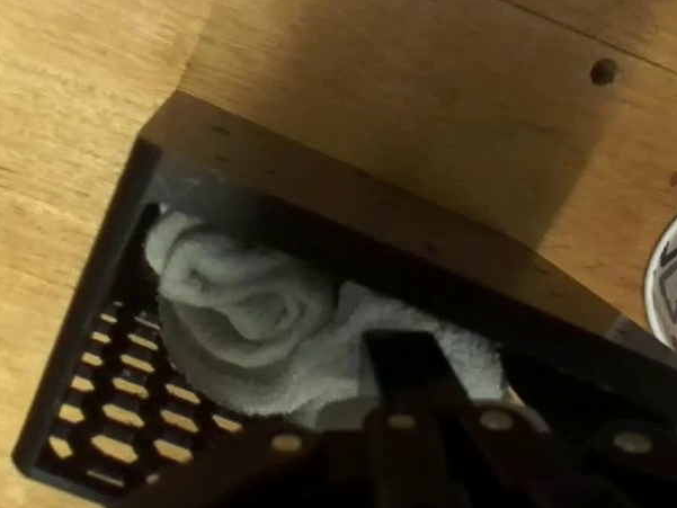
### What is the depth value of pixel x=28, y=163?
28.3 centimeters

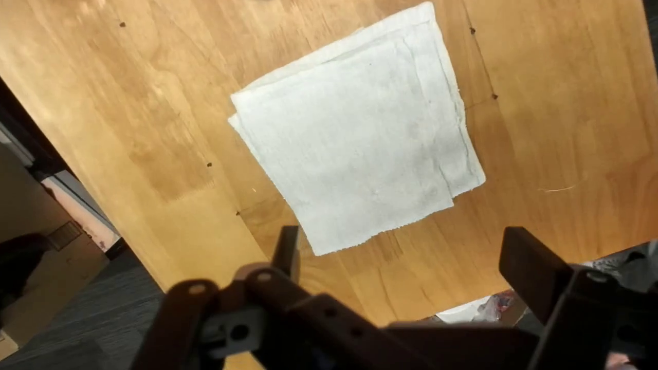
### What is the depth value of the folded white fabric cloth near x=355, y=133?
40.0 centimeters

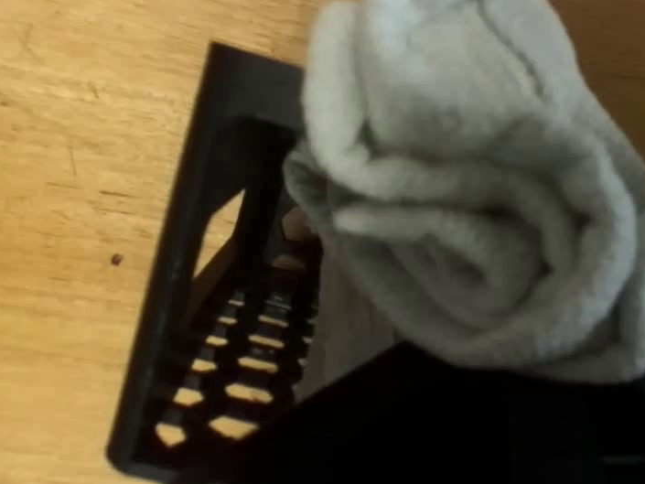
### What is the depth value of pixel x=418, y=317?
10.4 centimeters

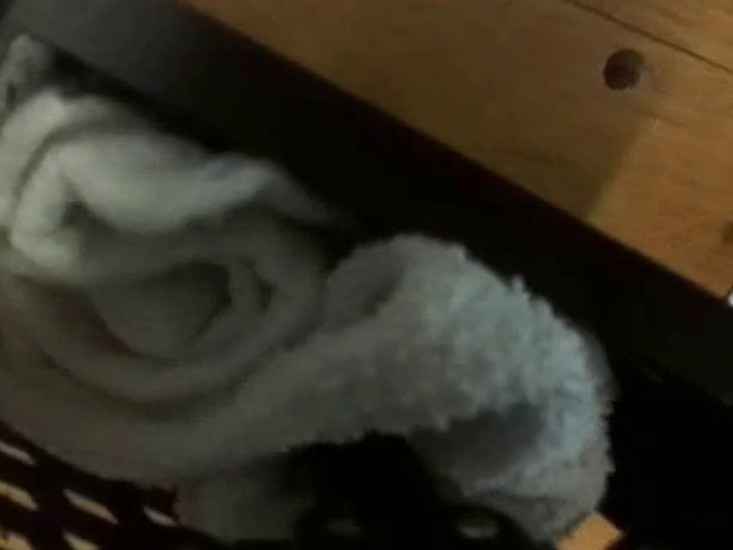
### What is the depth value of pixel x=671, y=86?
28.4 centimeters

